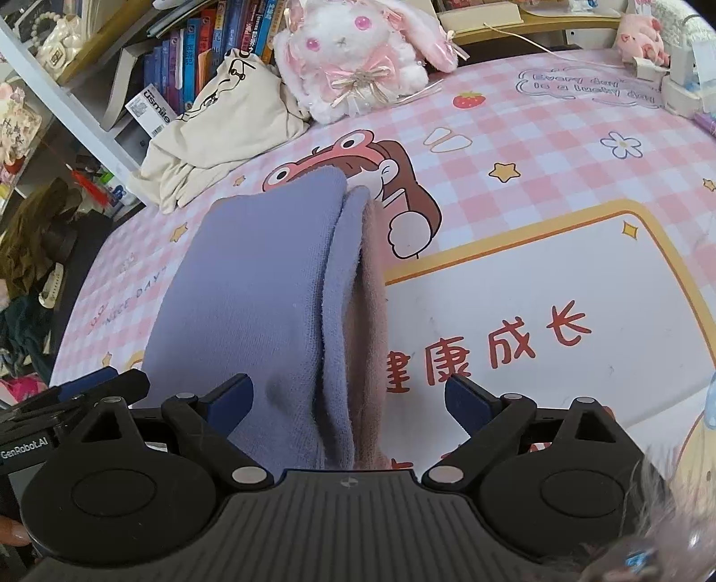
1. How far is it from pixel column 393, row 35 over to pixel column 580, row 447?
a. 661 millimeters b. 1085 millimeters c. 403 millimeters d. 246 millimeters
c
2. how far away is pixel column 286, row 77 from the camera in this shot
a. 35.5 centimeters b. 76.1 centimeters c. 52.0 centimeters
a
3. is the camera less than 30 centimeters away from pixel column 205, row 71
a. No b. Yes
a
